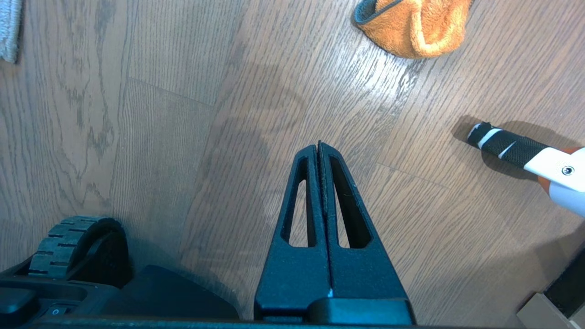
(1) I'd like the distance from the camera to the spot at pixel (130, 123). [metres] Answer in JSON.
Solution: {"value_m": 0.436}
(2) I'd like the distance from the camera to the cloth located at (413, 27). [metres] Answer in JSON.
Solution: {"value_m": 0.331}
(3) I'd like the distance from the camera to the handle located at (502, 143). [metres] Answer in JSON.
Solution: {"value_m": 0.343}
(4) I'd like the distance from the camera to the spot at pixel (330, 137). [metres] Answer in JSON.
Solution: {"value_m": 0.429}
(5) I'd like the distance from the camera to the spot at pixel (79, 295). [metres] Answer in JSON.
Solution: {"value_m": 0.330}
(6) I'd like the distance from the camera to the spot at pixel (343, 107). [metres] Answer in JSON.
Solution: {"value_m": 0.411}
